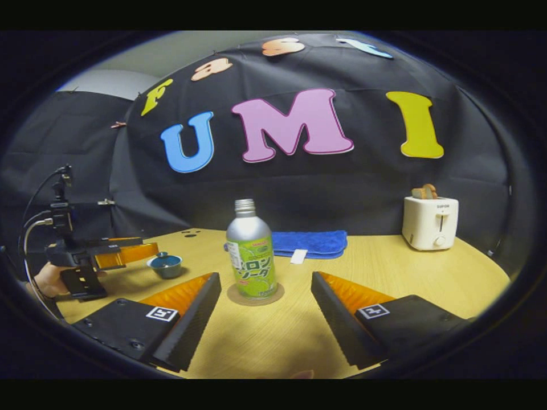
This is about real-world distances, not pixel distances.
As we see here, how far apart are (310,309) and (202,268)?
27.2 cm

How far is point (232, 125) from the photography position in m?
0.528

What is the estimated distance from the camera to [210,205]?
66.6 centimetres

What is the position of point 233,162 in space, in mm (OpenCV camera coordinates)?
(-135, -170, 576)

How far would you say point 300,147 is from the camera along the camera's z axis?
1.619ft

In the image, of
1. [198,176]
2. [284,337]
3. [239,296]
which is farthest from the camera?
[198,176]

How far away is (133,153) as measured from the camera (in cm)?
64.2

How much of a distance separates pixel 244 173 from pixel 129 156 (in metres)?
0.706

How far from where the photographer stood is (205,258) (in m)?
0.414

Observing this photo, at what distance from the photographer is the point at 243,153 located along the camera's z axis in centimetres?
55.3

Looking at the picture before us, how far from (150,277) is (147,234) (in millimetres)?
578

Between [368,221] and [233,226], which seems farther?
[368,221]

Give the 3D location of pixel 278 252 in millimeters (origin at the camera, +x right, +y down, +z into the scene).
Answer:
(13, 136, 424)

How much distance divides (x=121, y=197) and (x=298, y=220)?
2.929 feet

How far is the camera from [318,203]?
531 millimetres

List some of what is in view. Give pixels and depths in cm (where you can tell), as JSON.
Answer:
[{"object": "green label", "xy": [250, 256], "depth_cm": 21.3}, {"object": "round coaster", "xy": [257, 302], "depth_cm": 22.4}, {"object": "white toaster", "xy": [431, 222]}, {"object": "teacup", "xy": [166, 264], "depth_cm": 29.1}]

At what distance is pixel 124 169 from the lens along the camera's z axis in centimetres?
60.6

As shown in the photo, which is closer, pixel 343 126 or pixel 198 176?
pixel 343 126
